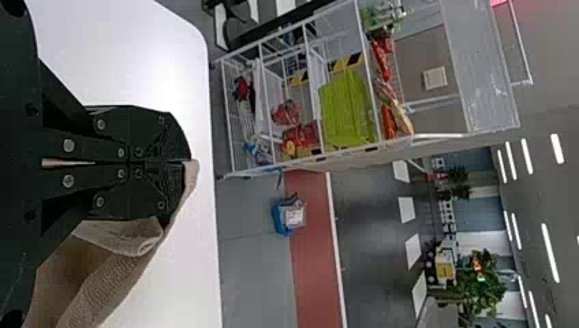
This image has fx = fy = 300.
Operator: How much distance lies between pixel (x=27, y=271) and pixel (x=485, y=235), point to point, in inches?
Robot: Somewhere around 519.5 in.
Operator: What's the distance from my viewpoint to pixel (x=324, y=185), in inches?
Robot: Estimated at 119.1 in.
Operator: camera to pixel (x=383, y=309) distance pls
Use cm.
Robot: 405.7 cm.
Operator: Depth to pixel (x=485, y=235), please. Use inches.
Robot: The depth is 424.2 in.
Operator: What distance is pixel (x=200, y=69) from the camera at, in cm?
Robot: I'd say 55.7 cm.
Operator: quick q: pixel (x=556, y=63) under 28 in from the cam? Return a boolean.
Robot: false
